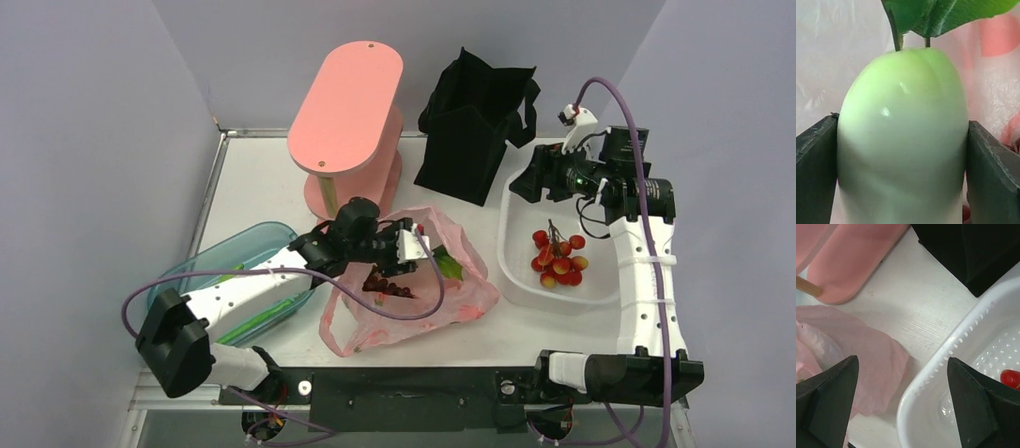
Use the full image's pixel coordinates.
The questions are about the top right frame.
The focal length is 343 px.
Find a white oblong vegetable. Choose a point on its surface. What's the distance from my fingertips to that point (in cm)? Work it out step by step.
Where the fingertips would meet: pixel (902, 126), depth: about 14.9 cm
White oblong vegetable: pixel (901, 163), depth: about 11.7 cm
Forward = object depth - fingertip depth = 11.7 - 14.9 = -3.2 cm
Right of the fingertips: about 0.1 cm
Down from the fingertips: about 0.9 cm
Total distance = sqrt(forward^2 + right^2 + down^2) = sqrt((-3.2)^2 + 0.1^2 + 0.9^2) = 3.3 cm
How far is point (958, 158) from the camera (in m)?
0.126
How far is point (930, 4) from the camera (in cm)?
12.5
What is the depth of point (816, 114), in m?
0.361
